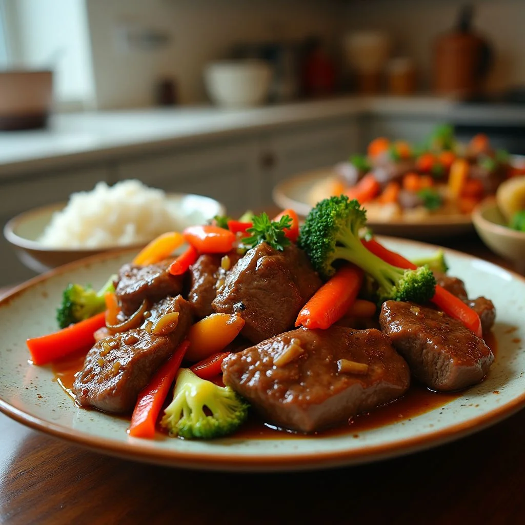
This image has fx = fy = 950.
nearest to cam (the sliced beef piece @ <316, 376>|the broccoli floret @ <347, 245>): The sliced beef piece.
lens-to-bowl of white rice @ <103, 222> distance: 66 cm.
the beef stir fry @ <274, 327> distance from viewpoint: 47 cm.
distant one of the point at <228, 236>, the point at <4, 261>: The point at <4, 261>.
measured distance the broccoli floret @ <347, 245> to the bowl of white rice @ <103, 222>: 22 cm.
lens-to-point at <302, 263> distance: 49 cm.
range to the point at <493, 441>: 44 cm.
